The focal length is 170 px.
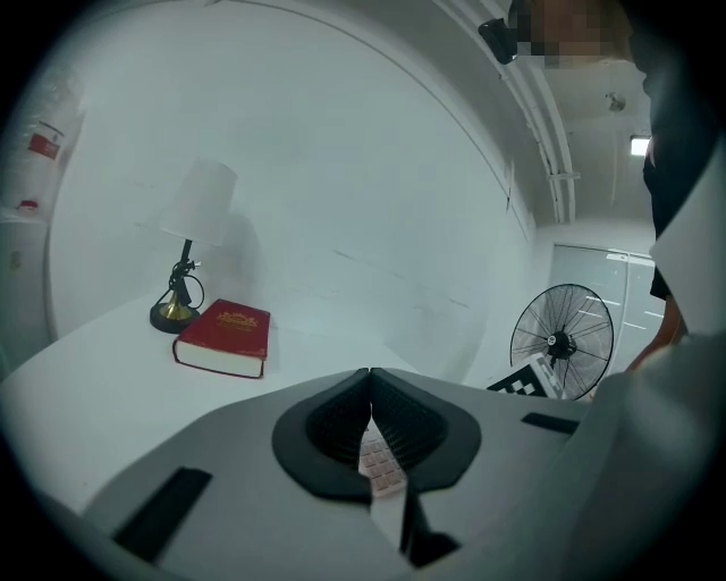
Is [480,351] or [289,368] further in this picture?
[480,351]

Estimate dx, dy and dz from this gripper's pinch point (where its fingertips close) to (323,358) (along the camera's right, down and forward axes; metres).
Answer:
(-0.122, 0.145, 0.351)

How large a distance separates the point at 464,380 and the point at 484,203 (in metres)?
1.473

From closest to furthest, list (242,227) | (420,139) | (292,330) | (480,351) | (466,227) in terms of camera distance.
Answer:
(242,227) < (292,330) < (420,139) < (466,227) < (480,351)

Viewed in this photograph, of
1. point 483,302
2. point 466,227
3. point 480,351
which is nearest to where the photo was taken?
point 466,227

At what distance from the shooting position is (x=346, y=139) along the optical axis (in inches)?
20.27

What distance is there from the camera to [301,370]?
0.365 metres

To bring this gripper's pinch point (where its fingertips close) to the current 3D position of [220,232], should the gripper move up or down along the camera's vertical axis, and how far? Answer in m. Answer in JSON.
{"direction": "up", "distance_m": 0.179}

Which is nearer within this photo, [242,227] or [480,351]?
[242,227]

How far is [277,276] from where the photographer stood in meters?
0.507

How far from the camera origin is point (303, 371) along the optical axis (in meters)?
0.363

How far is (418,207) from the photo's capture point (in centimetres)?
71.8

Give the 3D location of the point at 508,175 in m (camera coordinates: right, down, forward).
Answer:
(1.393, -1.091, 1.177)

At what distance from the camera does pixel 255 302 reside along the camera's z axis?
48.7 cm

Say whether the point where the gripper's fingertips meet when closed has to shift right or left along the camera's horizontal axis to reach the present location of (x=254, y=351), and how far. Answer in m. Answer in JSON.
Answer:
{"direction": "left", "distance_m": 0.220}

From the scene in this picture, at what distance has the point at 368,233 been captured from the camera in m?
0.629

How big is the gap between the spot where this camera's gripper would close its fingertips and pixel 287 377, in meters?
0.303

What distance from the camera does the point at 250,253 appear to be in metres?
0.456

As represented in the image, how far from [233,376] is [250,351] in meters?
0.058

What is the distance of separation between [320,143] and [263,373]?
701 mm

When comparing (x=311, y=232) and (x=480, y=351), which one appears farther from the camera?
(x=480, y=351)

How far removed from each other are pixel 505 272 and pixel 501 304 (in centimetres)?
31.3

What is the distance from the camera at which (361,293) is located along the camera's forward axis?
0.661 metres

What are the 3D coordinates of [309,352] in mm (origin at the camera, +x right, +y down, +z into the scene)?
(-157, 183, 461)

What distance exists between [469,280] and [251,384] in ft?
3.887

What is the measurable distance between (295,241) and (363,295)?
320 millimetres

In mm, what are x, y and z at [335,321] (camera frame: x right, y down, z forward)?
(-108, 125, 629)
